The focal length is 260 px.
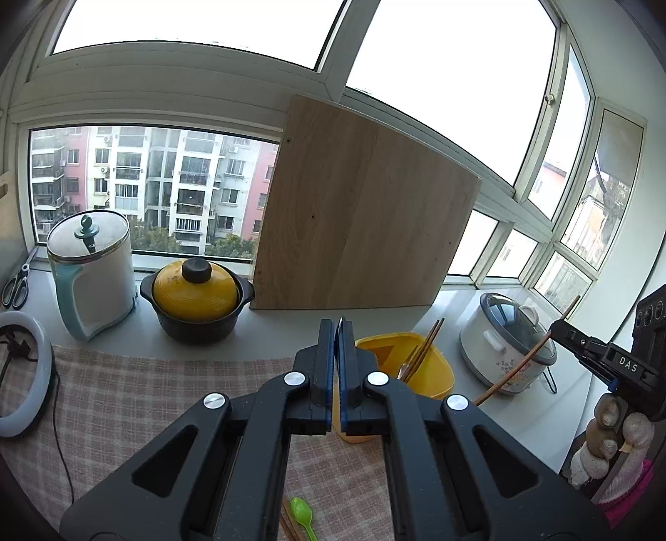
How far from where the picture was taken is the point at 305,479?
243 mm

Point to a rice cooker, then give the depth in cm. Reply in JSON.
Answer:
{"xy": [508, 350], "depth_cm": 43.2}

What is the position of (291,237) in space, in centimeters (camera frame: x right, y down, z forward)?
(-7.7, -4.7, 46.4)

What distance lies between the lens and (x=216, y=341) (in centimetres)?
38.8

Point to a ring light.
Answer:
(25, 375)

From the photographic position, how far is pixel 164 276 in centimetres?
34.3

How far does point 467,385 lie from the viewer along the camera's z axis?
1.576ft

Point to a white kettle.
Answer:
(94,271)

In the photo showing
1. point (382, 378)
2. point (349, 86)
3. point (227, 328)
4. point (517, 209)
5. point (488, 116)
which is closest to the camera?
point (382, 378)

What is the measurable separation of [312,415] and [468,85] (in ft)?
2.746

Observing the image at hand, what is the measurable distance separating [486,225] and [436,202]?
19.87 inches

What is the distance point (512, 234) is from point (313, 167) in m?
1.135

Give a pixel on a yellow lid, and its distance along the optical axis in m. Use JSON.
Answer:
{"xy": [196, 304], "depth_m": 0.336}

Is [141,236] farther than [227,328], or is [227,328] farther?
[141,236]

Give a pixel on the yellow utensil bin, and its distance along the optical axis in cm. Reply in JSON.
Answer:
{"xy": [416, 371], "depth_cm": 36.0}

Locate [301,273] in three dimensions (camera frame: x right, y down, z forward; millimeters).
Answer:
(-64, 19, 508)

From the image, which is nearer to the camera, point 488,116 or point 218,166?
point 218,166

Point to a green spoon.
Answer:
(303, 514)

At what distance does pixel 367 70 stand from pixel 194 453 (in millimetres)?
626

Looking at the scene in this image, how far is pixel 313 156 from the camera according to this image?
1.347 ft

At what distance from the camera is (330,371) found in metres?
0.084

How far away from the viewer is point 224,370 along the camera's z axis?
35.0 cm

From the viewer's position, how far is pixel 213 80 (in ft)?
0.988
